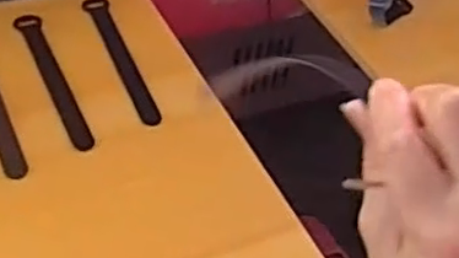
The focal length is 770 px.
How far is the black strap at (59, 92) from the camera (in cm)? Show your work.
Endpoints: (24, 16), (90, 150)
Real span: about 13.7 cm
Span in the image = sqrt((90 - 24)^2 + (150 - 16)^2) = 149 px
Distance from the camera = focal length * real span / span in the image = 770 * 13.7 / 149 = 70.8 cm
